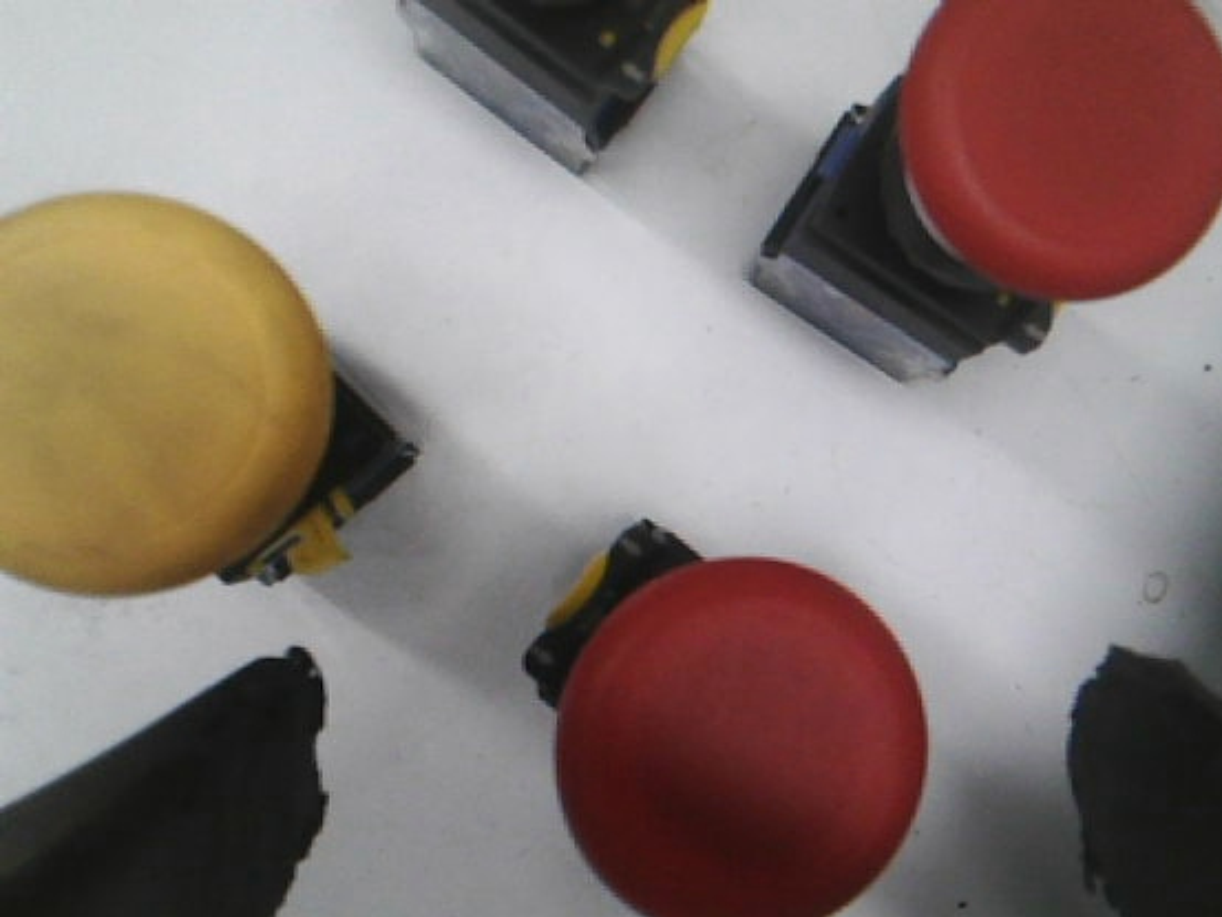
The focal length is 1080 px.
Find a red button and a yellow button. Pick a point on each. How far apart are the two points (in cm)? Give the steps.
Red button: at (743, 741), depth ≈ 10.8 cm
Yellow button: at (164, 359), depth ≈ 10.1 cm
Difference across the image ≈ 6.5 cm
Depth difference = 10.8 - 10.1 = 0.7 cm
Total distance = √(difference across the image² + depth difference²) = √(6.5² + 0.7²) = 6.5 cm
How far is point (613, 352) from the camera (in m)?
0.18
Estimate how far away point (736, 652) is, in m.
0.11
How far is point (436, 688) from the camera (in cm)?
17.6
